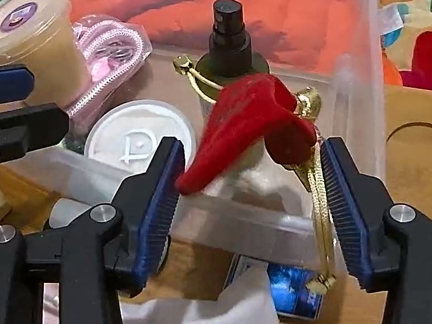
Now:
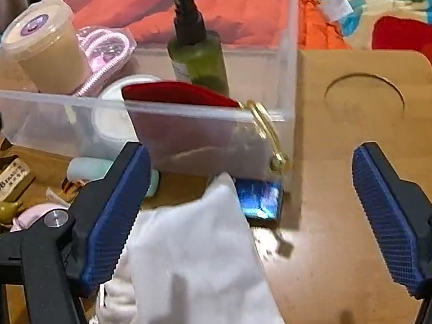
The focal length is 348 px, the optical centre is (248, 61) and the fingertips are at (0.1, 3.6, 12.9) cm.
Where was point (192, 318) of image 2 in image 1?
out of view
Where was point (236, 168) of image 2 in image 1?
[272, 252]
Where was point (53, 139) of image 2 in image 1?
[39, 164]
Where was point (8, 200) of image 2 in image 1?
out of view
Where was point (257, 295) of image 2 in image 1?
out of view
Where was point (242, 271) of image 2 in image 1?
out of view
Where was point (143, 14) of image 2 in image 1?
[164, 3]
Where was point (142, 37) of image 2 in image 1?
[160, 36]
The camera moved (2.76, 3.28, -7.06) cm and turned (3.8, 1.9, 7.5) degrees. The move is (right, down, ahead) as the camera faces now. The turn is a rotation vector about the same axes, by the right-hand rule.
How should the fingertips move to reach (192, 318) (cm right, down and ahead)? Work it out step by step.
Match in image 1: out of view, so can't triangulate
Depth ≈ 12.9 cm
Right of the camera ≈ -2.6 cm
Down from the camera ≈ 12.0 cm
Offset = (right, down, depth) - fingertips = (-2.6, 12.0, 12.9) - (0.1, 3.6, 12.9) = (-2.7, 8.4, 0.0) cm
If I closed now, would that point be between the fingertips? no
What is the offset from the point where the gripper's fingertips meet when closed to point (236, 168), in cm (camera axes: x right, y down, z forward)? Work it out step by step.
Match in image 1: (272, 252)
Lens distortion: too large to triangulate
Depth ≈ 21.3 cm
Right of the camera ≈ -0.8 cm
Down from the camera ≈ 6.8 cm
Offset = (right, down, depth) - fingertips = (-0.8, 6.8, 21.3) - (0.1, 3.6, 12.9) = (-0.9, 3.2, 8.4) cm
If I closed now, would that point be between the fingertips? no
